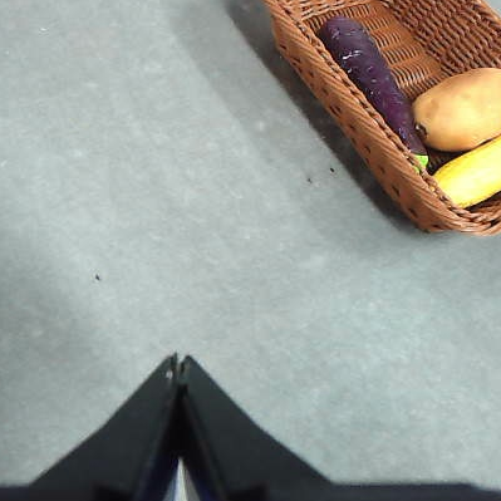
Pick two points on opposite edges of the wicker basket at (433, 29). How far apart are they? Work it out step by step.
Physical span ~ 16.5 cm
Edges: (343, 130), (496, 14)
Span in the image = sqrt((496 - 343)**2 + (130 - 14)**2) = 192 px
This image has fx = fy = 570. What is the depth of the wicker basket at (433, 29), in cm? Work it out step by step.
Depth = focal length * physical span / span in the image = 570 * 16.5 / 192 = 49.0 cm
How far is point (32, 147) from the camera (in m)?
0.431
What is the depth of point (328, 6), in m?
0.532
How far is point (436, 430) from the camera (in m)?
0.378
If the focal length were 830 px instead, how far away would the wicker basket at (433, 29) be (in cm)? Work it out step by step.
Depth = focal length * physical span / span in the image = 830 * 16.5 / 192 = 71.3 cm
